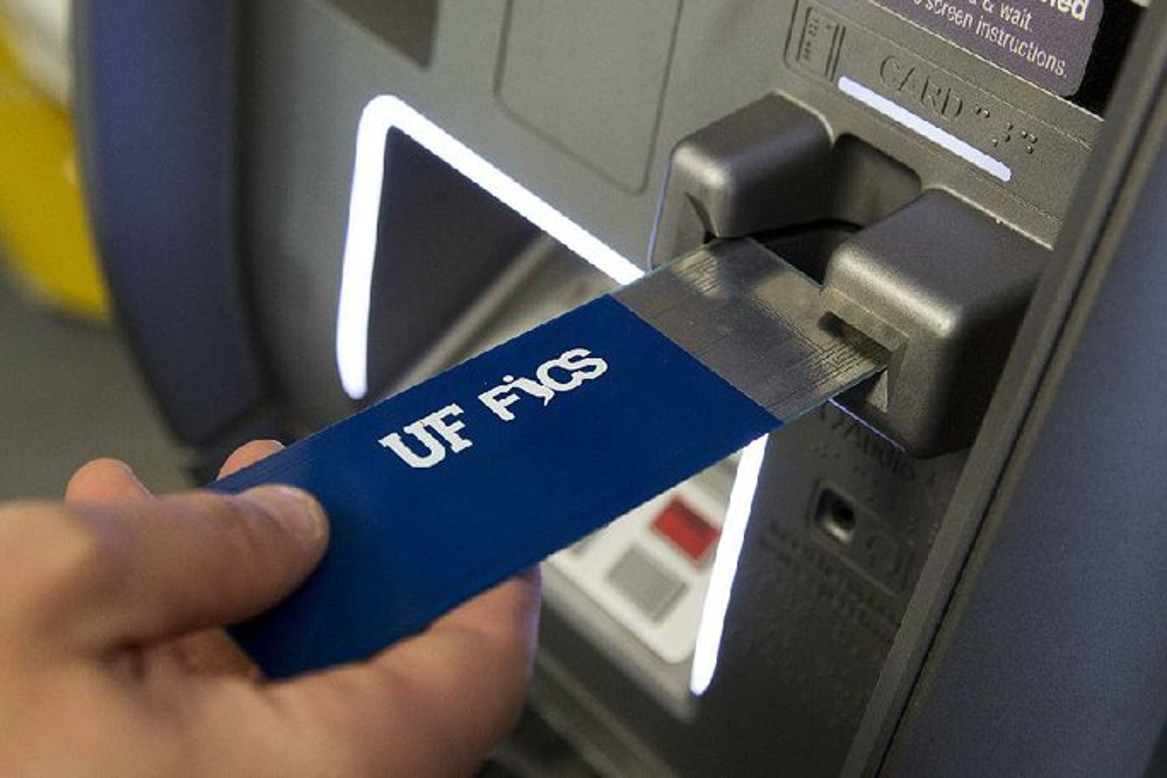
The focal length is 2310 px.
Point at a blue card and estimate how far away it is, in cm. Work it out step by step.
Pixel: (500, 471)
Edge pixels: (234, 630), (812, 287)
Apparent size = √((812 - 234)² + (630 - 287)²) = 672 px
True size ≈ 12.5 cm
Distance from the camera = focal length · true size / apparent size = 2310 · 12.5 / 672 = 43.0 cm
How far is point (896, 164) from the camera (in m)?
0.491
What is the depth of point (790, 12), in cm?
49.5
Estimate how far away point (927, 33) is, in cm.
46.8
